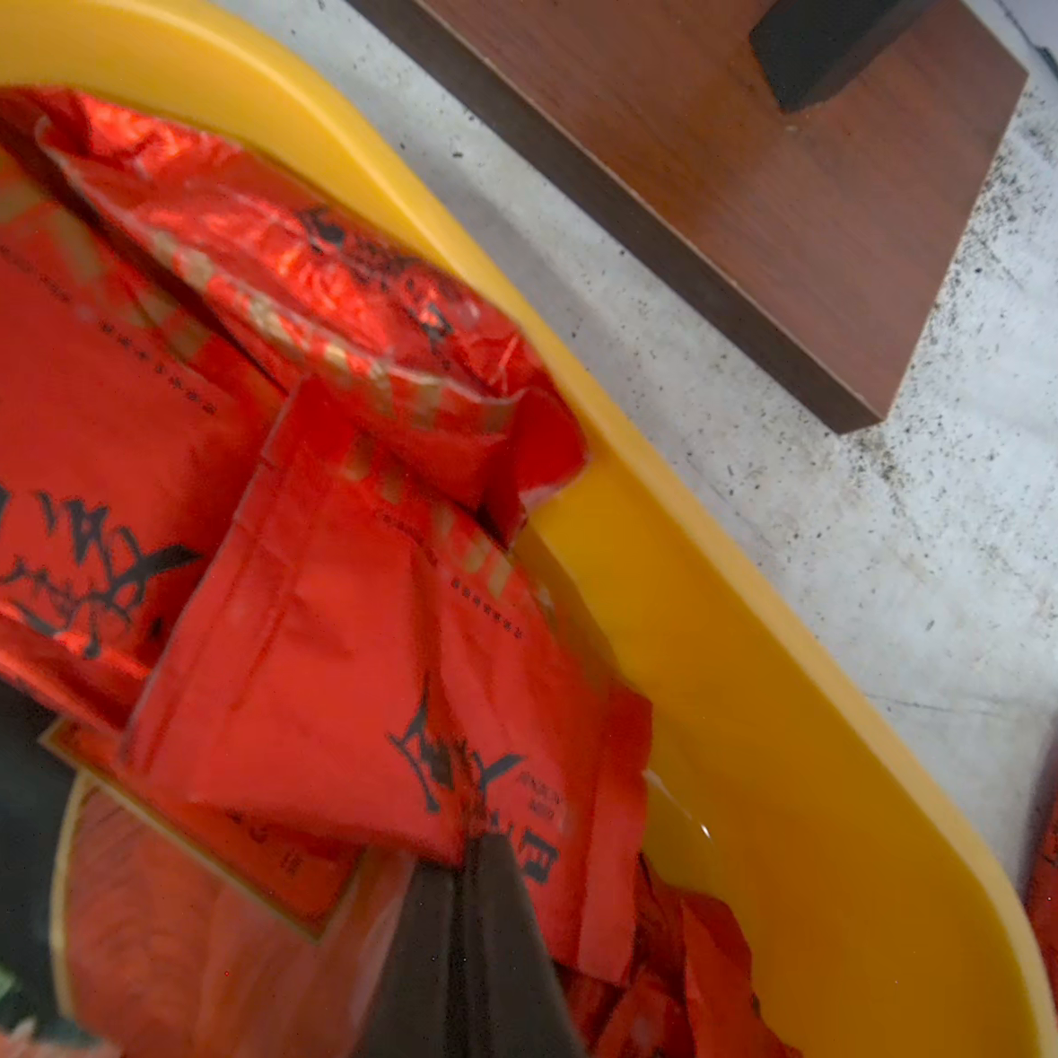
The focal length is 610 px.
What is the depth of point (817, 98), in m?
0.178
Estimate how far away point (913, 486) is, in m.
0.198
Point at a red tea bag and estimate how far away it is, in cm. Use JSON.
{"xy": [371, 701], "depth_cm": 8.9}
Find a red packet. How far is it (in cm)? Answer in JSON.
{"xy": [328, 301], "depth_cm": 8.3}
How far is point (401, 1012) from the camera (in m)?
0.063
